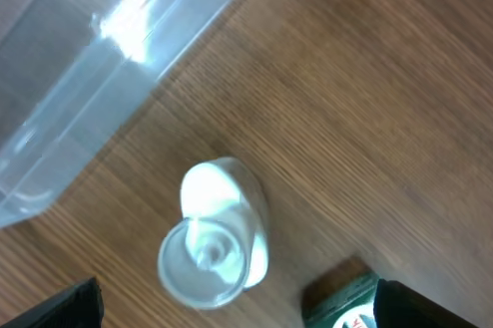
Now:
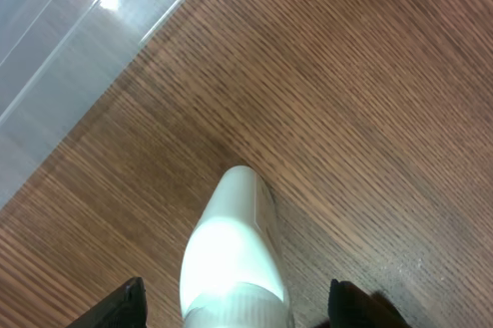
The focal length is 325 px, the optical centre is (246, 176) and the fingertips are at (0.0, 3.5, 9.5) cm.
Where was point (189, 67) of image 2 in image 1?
[203, 82]
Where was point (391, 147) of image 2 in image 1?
[355, 135]
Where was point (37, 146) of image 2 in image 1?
[92, 143]
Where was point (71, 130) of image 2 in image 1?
[117, 130]
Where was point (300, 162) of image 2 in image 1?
[286, 149]
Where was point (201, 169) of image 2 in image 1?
[212, 156]
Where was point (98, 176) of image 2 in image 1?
[135, 164]
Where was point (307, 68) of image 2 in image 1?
[288, 80]
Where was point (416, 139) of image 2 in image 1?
[374, 128]
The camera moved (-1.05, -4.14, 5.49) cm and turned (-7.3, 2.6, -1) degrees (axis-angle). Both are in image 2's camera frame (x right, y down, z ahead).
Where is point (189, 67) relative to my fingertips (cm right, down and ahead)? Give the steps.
In image 1: (203, 82)
Lens distortion: small
Corrected for the turn = (203, 82) rotated by (7.3, -2.6, 1) degrees = (188, 33)
Parallax in y = 33 − 67 = -34 px
Pixels from centre = 33 − 176 = -143 px
Depth = (focal length × move down − pixels from centre × move ahead) / parallax = (325 × (-4.14) − (-143) × 5.49) / (-34) = (-1345.5 − (-785.07)) / (-34) = -560.43 / (-34) = 16.5 cm
Right of the camera = (x − centre x) × depth / focal length = (189 − 246) × 16.5 / 325 = -2.9 cm
Down from the camera = (y − centre y) × depth / focal length = (67 − 176) × 16.5 / 325 = -5.5 cm
From the fingertips = (right, down, depth) − fingertips = (-2.9, -5.5, 16.5) − (0.0, 3.5, 9.5) = (-2.9, -9.0, 7.0) cm
Between the fingers? no
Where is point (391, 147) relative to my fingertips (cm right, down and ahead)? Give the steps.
In image 1: (355, 135)
Lens distortion: small
Corrected for the turn = (355, 135) rotated by (7.3, -2.6, 1) degrees = (342, 95)
Parallax in y = 95 − 147 = -52 px
Pixels from centre = 95 − 176 = -81 px
Depth = (focal length × move down − pixels from centre × move ahead) / parallax = (325 × (-4.14) − (-81) × 5.49) / (-52) = (-1345.5 − (-444.69)) / (-52) = -900.81 / (-52) = 17.3 cm
Right of the camera = (x − centre x) × depth / focal length = (391 − 246) × 17.3 / 325 = 7.7 cm
Down from the camera = (y − centre y) × depth / focal length = (147 − 176) × 17.3 / 325 = -1.5 cm
From the fingertips = (right, down, depth) − fingertips = (7.7, -1.5, 17.3) − (0.0, 3.5, 9.5) = (7.7, -5.0, 7.8) cm
Between the fingers? no
